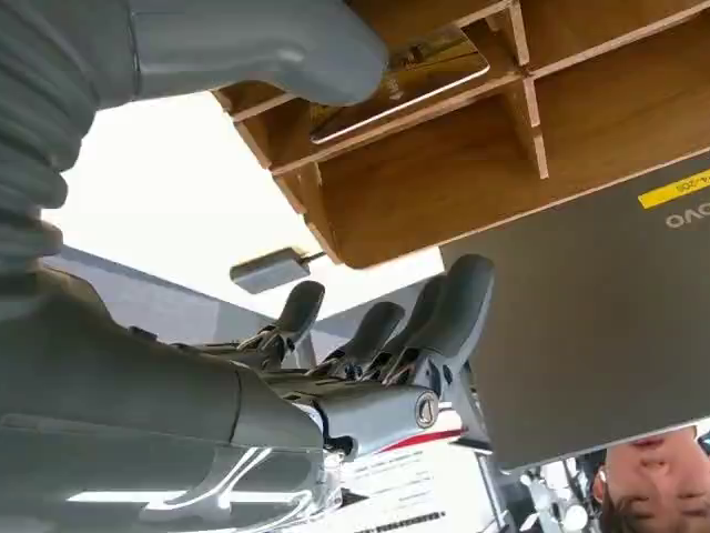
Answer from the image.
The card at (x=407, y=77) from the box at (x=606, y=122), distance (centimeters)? 11.3 cm
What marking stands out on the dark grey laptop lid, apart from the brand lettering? There is a yellow label with dark characters printed on it.
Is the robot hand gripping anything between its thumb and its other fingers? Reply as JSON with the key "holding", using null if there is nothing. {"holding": null}
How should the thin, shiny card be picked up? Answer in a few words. Pinch it gently by its edges.
